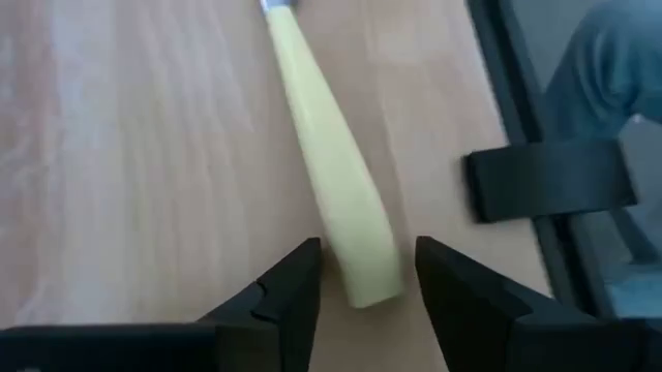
Estimate the straight-line distance from the gripper tips to the pale yellow handle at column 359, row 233. Give it in centimeters. Digits only.
=> 0.6
